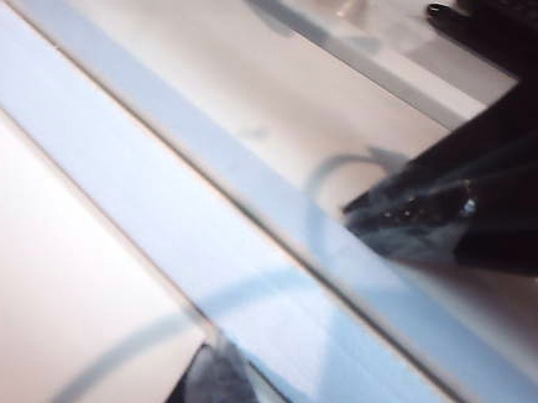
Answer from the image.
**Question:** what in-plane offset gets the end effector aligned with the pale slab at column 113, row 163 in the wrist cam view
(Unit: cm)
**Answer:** 2.4 cm to the left and 1.6 cm up.

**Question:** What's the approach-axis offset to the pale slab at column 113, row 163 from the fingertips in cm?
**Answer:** 3.4 cm along the approach axis.

